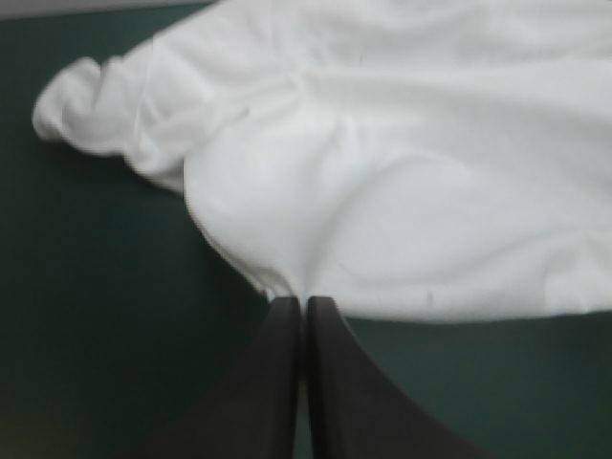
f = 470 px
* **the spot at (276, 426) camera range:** 0.066 m.
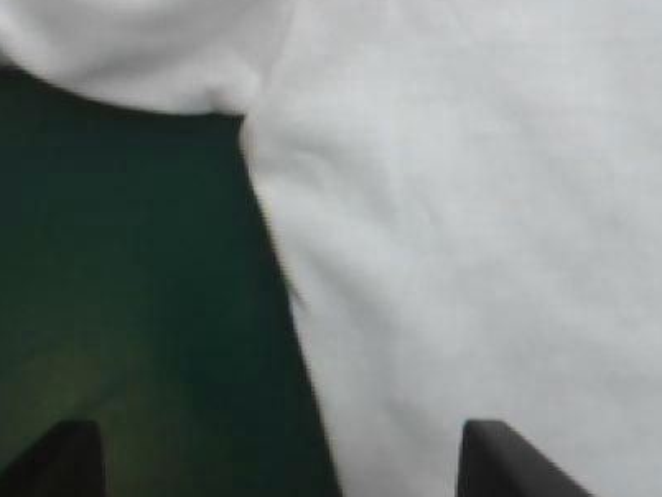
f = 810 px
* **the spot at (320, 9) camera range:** 0.148 m.
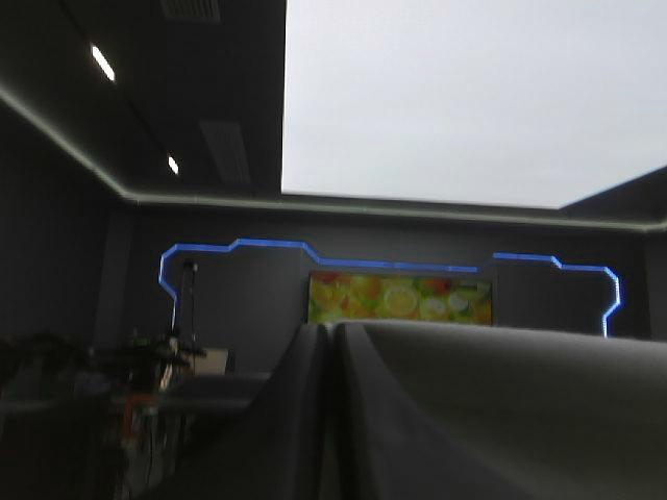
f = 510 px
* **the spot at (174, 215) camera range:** 2.236 m.
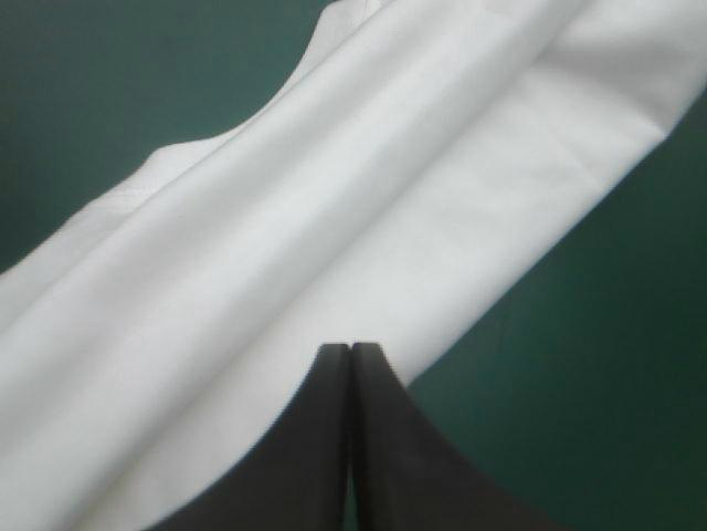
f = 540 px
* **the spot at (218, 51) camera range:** 0.237 m.
